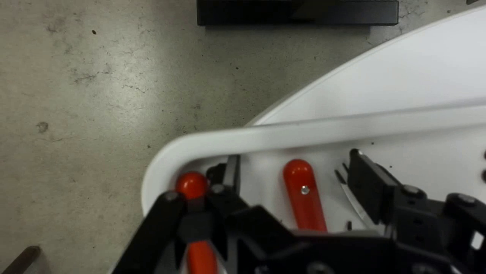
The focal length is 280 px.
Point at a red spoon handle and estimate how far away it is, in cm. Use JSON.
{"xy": [305, 206], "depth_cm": 15.6}
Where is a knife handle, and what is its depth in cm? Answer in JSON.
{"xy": [193, 185], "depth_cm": 14.6}
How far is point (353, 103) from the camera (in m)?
0.17
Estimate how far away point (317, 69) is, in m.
0.91
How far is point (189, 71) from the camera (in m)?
0.86
